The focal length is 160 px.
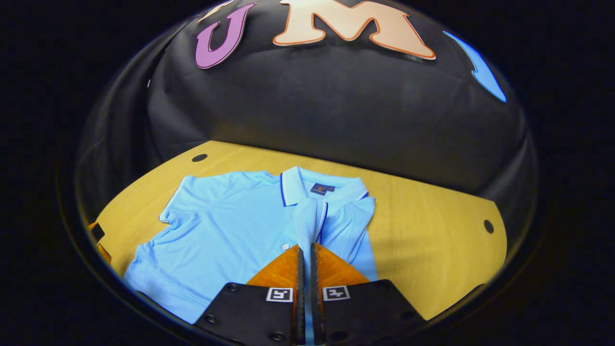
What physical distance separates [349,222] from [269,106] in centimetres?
34.5

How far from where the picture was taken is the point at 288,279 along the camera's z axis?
0.254 ft

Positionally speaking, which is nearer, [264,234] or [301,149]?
[264,234]

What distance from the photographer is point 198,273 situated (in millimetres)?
119

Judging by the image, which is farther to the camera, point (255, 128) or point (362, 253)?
point (255, 128)

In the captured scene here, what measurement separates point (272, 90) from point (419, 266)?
0.480 m

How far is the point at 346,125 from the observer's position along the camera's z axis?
0.317m

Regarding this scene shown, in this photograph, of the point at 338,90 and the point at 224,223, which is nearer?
the point at 224,223

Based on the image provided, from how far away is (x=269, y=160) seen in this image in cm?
39.8

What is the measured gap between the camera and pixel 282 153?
1.421 feet

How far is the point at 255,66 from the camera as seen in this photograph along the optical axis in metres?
0.269

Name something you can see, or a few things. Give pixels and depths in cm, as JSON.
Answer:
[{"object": "light blue polo shirt", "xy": [230, 231], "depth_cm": 19.2}]

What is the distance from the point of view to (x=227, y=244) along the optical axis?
6.70 inches

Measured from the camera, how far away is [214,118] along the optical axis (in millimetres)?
411

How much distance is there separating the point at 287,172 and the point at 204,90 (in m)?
0.422

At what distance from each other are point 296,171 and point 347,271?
25.5cm

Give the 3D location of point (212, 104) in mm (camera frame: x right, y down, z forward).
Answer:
(-302, -262, 367)

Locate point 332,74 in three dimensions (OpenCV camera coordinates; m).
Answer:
(0.051, -0.243, 0.251)
